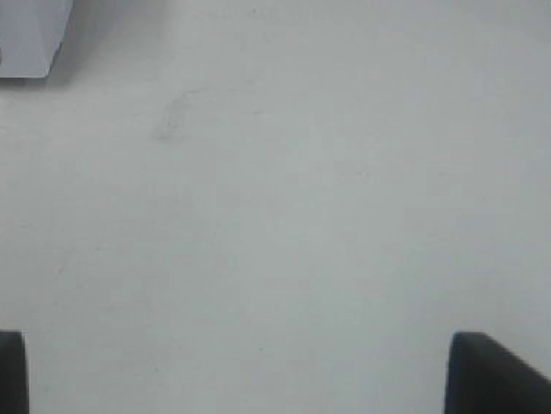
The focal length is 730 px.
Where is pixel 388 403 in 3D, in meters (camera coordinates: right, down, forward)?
(0.057, 0.100, 0.381)

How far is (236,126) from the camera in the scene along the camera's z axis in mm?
510

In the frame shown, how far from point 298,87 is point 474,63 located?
14.1 cm

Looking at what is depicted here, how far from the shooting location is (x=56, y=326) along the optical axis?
1.309 ft

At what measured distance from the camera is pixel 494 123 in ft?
1.730

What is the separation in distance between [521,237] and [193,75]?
0.843 ft

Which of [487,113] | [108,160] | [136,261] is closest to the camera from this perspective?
[136,261]

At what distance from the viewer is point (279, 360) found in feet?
1.289

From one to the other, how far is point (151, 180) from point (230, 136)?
0.218 feet

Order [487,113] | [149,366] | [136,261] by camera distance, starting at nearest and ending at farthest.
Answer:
1. [149,366]
2. [136,261]
3. [487,113]

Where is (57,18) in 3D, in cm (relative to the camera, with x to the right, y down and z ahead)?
(-15.8, -13.7, 52.2)

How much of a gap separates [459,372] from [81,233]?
35.5cm

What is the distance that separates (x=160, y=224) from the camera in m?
0.449

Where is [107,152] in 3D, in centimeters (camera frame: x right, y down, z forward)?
(-11.3, -3.7, 48.7)

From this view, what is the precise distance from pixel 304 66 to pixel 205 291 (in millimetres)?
219

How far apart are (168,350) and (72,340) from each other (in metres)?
0.053

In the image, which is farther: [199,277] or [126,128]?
[126,128]

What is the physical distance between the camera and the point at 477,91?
0.550 meters

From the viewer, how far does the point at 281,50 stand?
569 mm

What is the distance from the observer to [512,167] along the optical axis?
19.68 inches

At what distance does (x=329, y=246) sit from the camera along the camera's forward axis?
0.445 m

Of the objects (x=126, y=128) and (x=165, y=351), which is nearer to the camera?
(x=165, y=351)

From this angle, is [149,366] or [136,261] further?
[136,261]
